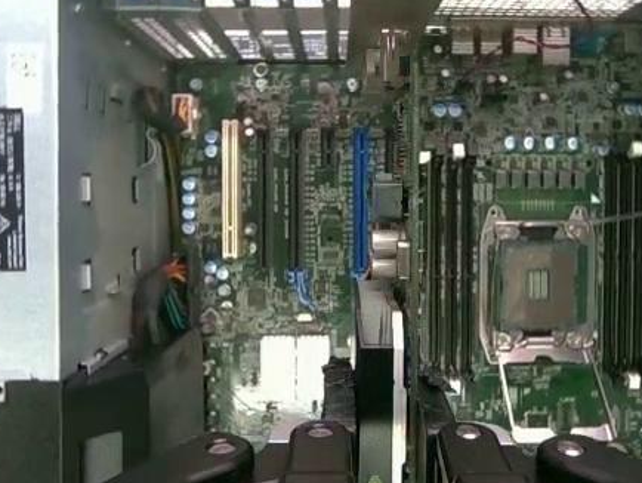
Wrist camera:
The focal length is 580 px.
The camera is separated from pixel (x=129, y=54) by 30.4 centimeters.
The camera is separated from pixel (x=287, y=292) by 38.0 centimeters.
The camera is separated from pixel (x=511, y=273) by 37.3 centimeters.
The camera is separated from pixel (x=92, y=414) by 25.1 centimeters.
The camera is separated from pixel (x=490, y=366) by 37.8 centimeters.
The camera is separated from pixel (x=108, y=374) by 26.3 centimeters.
